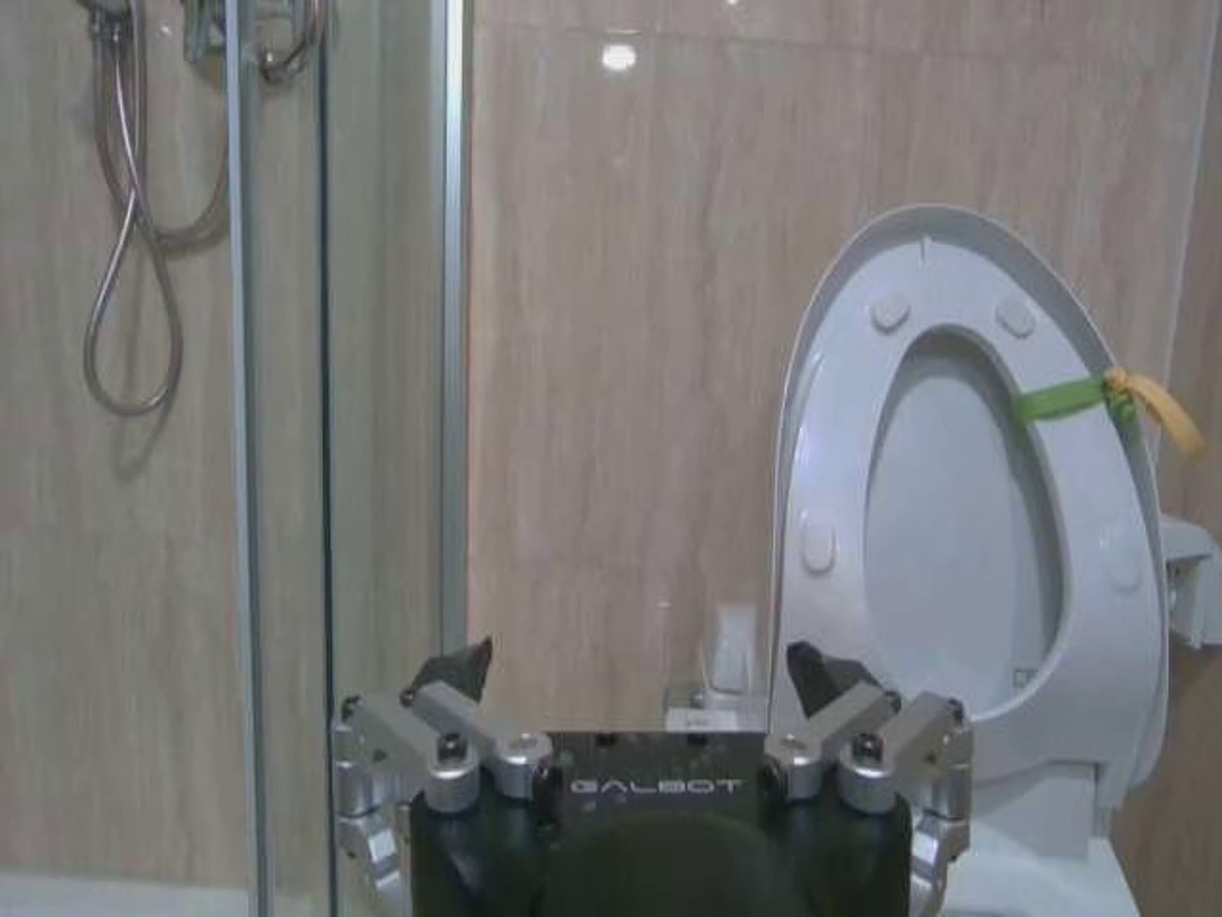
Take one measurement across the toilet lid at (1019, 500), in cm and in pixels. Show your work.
True span ≈ 37.8 cm
Endpoints: (778, 500), (1156, 500)
Span in pixels = 1156 - 778 = 378 px
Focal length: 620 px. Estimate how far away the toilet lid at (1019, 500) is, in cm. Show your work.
Depth = focal length * true span / span in pixels = 620 * 37.8 / 378 = 62.0 cm
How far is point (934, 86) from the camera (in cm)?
89.8
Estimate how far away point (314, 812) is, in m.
0.583
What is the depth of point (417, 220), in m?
0.867
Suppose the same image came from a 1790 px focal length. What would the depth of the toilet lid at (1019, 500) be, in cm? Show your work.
Depth = focal length * true span / span in pixels = 1790 * 37.8 / 378 = 179.0 cm
